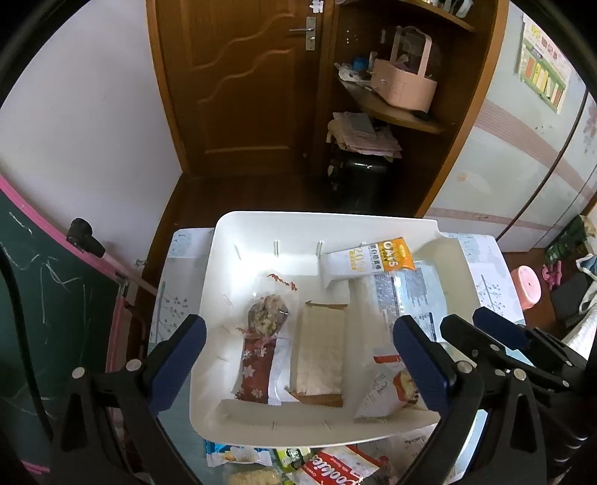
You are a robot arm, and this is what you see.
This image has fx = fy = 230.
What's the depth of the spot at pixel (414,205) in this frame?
0.842 m from the camera.

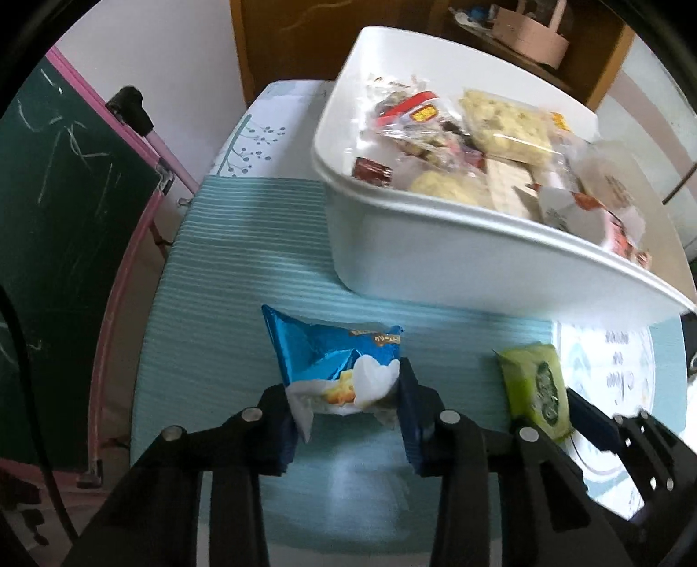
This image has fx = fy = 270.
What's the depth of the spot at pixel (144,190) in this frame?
0.311 m from the camera.

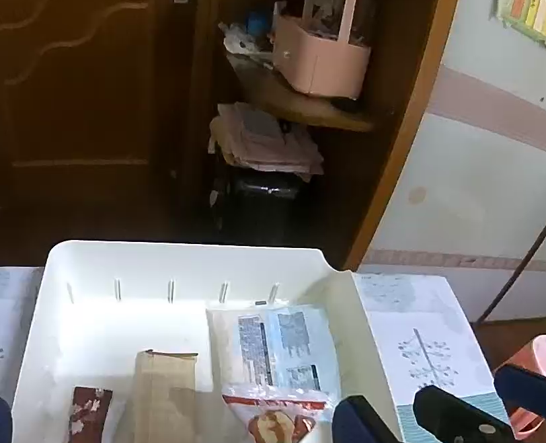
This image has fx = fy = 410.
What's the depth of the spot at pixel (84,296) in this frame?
0.417 m from the camera.

